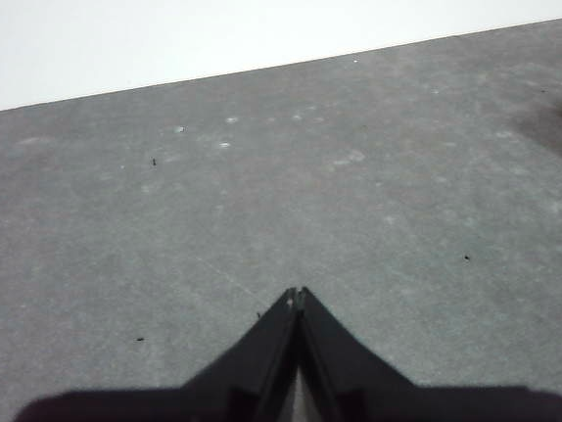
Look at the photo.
For the spot at pixel [107, 294] versus the spot at pixel [171, 58], the deeper object is the spot at pixel [171, 58].
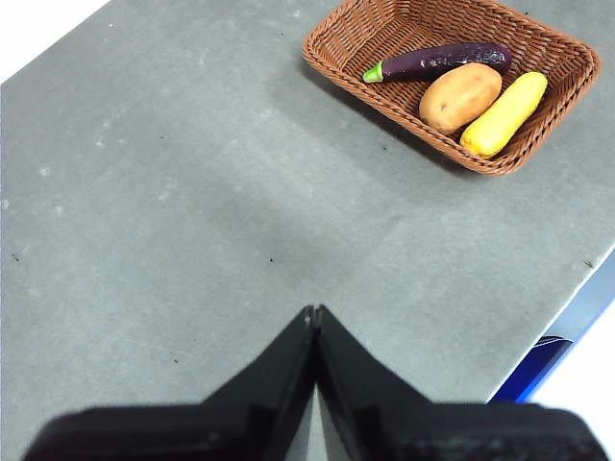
For the spot at pixel [437, 257] versus the spot at pixel [258, 162], the deeper object is the spot at pixel [258, 162].
